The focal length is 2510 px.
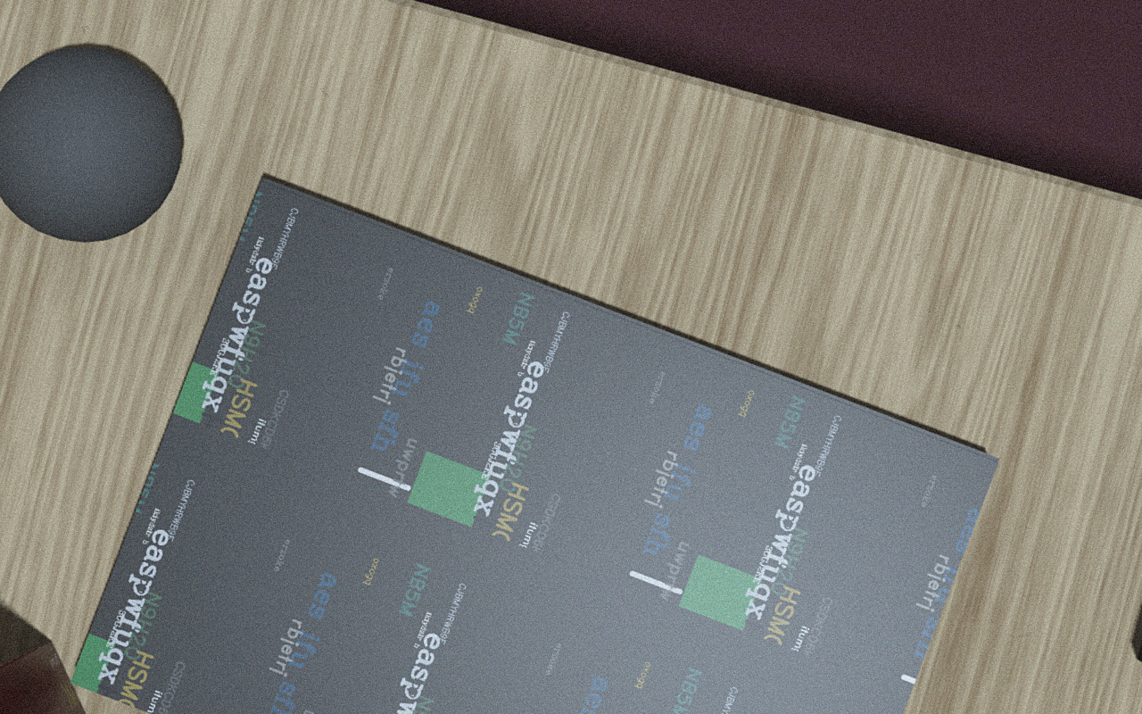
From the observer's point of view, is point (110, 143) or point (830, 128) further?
point (830, 128)

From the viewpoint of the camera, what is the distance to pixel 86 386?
22.67 inches

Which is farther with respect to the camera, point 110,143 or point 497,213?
point 497,213

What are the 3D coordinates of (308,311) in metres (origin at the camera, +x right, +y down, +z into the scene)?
(-0.059, -0.010, 0.560)

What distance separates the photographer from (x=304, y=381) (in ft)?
1.84

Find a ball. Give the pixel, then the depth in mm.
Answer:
[86, 145], 534 mm

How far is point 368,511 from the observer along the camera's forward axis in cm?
56.0

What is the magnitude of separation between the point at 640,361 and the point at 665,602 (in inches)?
2.12

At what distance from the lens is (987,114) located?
1.49 m

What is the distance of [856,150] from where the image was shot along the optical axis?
0.58 metres

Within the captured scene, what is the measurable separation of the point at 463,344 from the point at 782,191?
0.08m

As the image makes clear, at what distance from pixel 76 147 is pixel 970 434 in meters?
0.21

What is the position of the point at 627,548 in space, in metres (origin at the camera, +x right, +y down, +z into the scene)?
(0.013, 0.043, 0.560)

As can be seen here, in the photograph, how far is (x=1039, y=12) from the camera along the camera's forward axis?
1492 mm

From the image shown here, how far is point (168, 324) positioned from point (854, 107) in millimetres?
962

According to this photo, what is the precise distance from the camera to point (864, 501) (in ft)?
1.84

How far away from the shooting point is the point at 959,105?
1.49m
